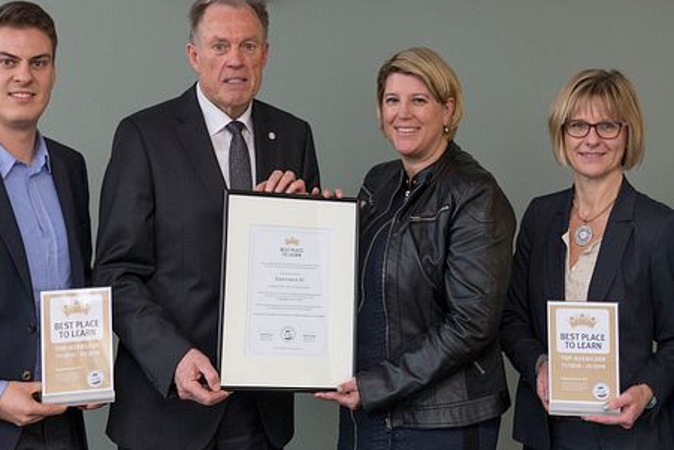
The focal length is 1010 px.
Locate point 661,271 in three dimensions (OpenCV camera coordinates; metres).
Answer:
(0.85, 0.12, 2.61)

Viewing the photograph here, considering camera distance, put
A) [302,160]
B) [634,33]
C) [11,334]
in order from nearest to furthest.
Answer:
[11,334] → [302,160] → [634,33]

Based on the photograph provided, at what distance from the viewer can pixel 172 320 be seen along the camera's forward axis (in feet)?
8.83

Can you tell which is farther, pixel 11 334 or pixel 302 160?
pixel 302 160

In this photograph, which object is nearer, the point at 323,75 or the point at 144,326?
the point at 144,326

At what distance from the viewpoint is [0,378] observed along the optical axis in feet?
8.21

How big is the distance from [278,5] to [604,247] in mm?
1772

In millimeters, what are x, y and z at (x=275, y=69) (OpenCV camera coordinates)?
(-228, -584, 3860)

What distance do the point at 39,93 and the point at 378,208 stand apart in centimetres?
92

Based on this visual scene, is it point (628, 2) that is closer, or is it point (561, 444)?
point (561, 444)

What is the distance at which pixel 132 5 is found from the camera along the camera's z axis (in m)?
3.87

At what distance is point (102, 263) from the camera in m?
2.70

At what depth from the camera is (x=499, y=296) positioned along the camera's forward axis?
8.55 feet

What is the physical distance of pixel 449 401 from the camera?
102 inches

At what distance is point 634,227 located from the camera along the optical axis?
2.62 m

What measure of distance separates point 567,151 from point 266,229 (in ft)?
2.76

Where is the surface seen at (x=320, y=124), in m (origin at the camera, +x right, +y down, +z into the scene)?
(-0.06, -0.38, 3.87)

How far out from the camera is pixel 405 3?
3839 mm

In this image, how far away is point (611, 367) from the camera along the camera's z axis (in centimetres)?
242

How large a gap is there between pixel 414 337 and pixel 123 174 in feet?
2.89

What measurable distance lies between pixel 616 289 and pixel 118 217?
1.31m

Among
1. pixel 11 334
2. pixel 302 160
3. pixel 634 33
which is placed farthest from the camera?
pixel 634 33

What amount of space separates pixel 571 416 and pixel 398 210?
712 millimetres
